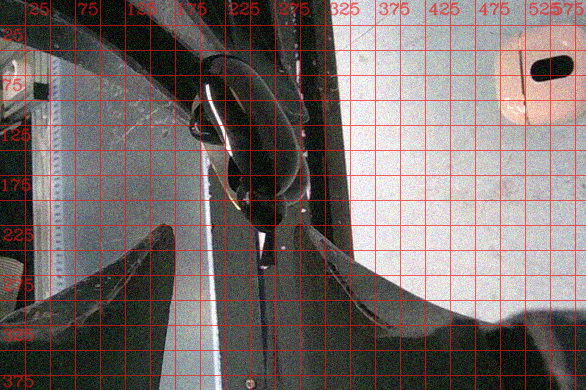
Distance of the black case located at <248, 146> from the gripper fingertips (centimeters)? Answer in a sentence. It's 3.5 centimetres.
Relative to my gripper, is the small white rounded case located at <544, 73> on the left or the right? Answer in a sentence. For the small white rounded case located at <544, 73>, it's right.
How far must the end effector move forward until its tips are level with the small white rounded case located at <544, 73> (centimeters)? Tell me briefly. 11.0 centimetres or so.
